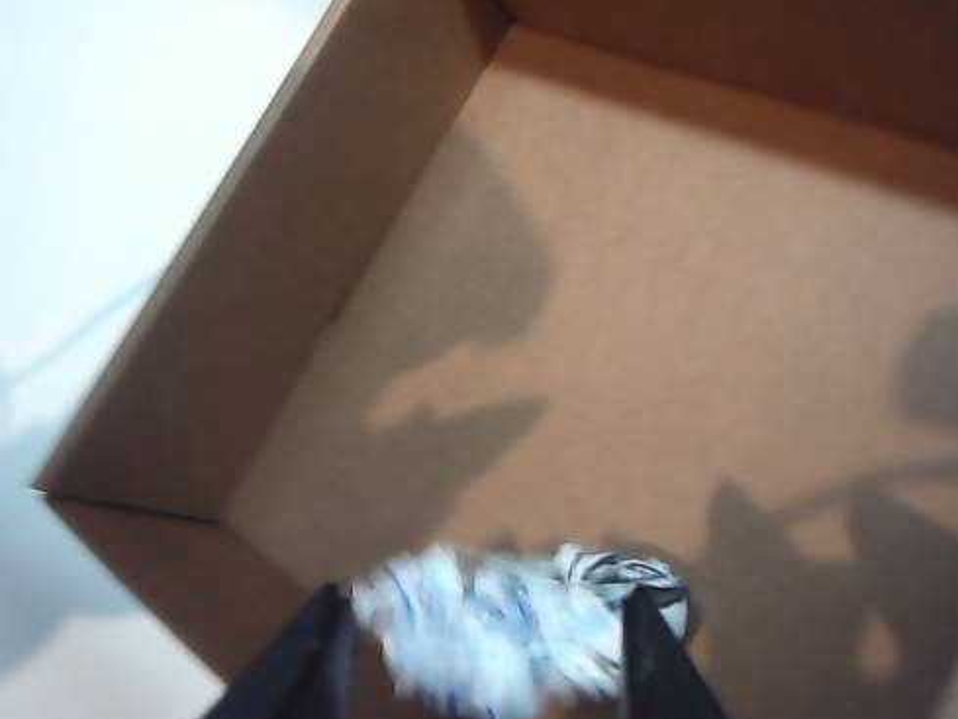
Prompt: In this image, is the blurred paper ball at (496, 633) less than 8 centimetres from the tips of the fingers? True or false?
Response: false

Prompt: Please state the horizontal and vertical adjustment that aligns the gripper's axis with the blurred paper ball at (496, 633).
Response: 1.0 centimetres to the left, 9.2 centimetres down

